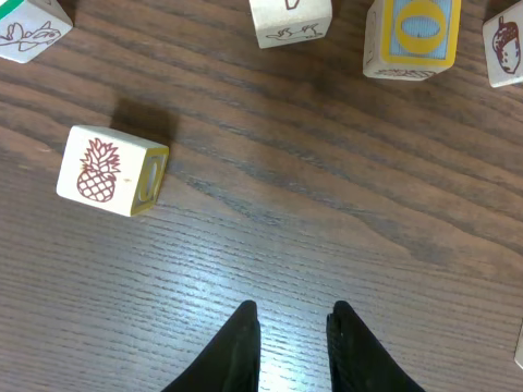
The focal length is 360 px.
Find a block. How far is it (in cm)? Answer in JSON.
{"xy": [112, 164], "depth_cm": 13.7}
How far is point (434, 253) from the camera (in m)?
0.178
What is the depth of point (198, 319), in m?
0.180
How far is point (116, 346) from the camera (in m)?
0.181
